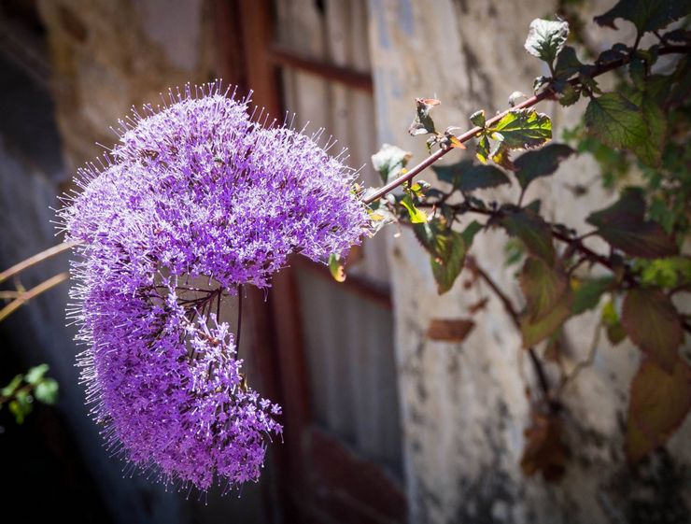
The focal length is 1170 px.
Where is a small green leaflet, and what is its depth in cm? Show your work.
Position in the image: (523, 129)
Opposite edges: (489, 132), (551, 126)
Apparent size = sqrt((551 - 489)**2 + (132 - 126)**2) = 62 px
Actual size ~ 2.1 cm
Depth = focal length * actual size / apparent size = 1170 * 2.1 / 62 = 39.6 cm
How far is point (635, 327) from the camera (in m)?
0.509
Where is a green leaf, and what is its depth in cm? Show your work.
Position in the image: (632, 228)
Opposite edges: (602, 209), (675, 254)
Apparent size = sqrt((675 - 602)**2 + (254 - 209)**2) = 86 px
Actual size ~ 3.7 cm
Depth = focal length * actual size / apparent size = 1170 * 3.7 / 86 = 50.3 cm
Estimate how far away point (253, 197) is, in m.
0.382
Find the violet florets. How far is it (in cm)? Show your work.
Position in the image: (179, 241)
Opposite edges: (154, 468), (230, 98)
Apparent size = sqrt((230 - 154)**2 + (468 - 98)**2) = 378 px
Actual size ~ 12.5 cm
Depth = focal length * actual size / apparent size = 1170 * 12.5 / 378 = 38.7 cm
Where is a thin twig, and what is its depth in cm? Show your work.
Position in the image: (500, 116)
Opposite edges: (363, 200), (688, 46)
Apparent size = sqrt((688 - 363)**2 + (200 - 46)**2) = 360 px
Actual size ~ 12.5 cm
Depth = focal length * actual size / apparent size = 1170 * 12.5 / 360 = 40.6 cm
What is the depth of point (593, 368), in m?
0.656
